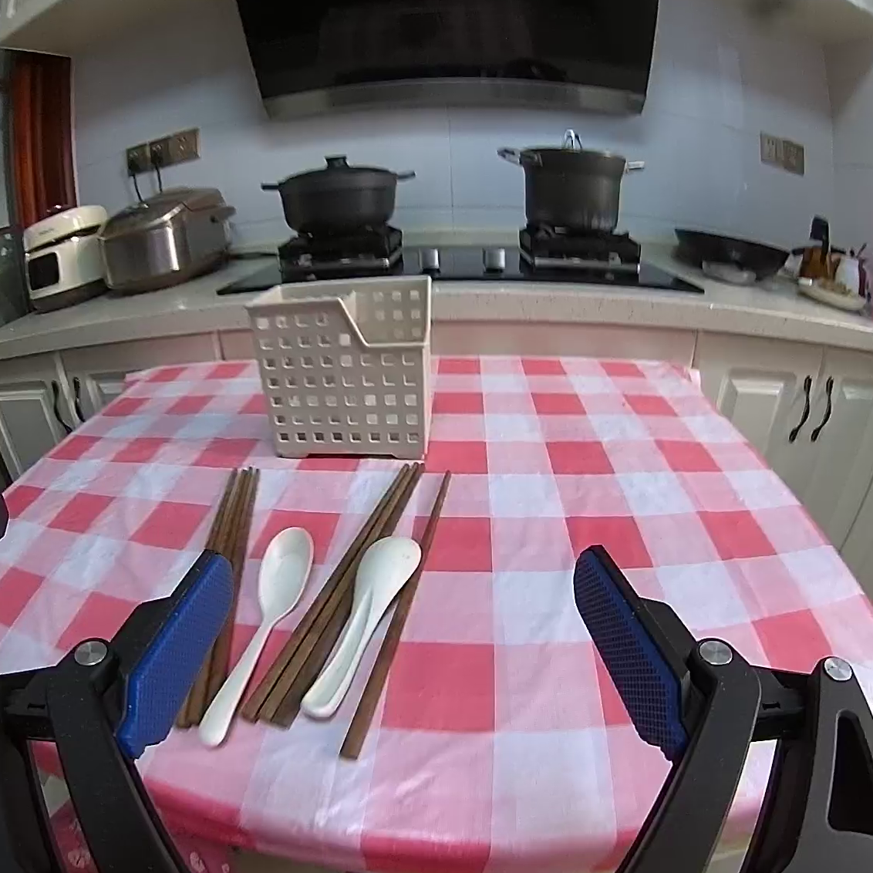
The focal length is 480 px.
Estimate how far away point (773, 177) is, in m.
0.897
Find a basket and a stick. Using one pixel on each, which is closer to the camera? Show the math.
Basket: at (343, 353), depth ~ 38.0 cm
Stick: at (372, 691), depth ~ 21.9 cm
Depths: 21.9 < 38.0
Answer: stick
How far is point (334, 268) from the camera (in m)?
0.817
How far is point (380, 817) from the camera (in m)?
0.158
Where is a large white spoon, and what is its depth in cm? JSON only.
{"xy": [287, 559], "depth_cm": 29.5}
